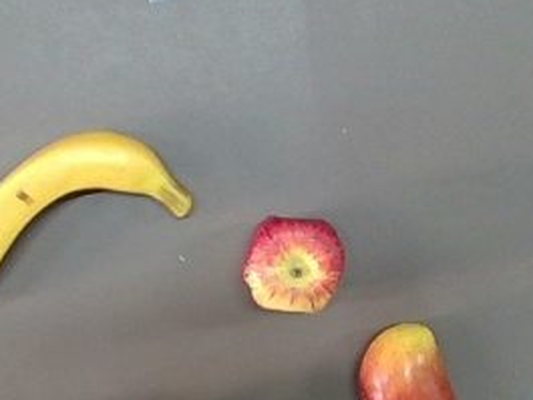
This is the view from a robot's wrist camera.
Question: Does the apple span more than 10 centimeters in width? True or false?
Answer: False.

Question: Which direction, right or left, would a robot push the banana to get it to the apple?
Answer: Right.

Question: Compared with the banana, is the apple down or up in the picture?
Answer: Down.

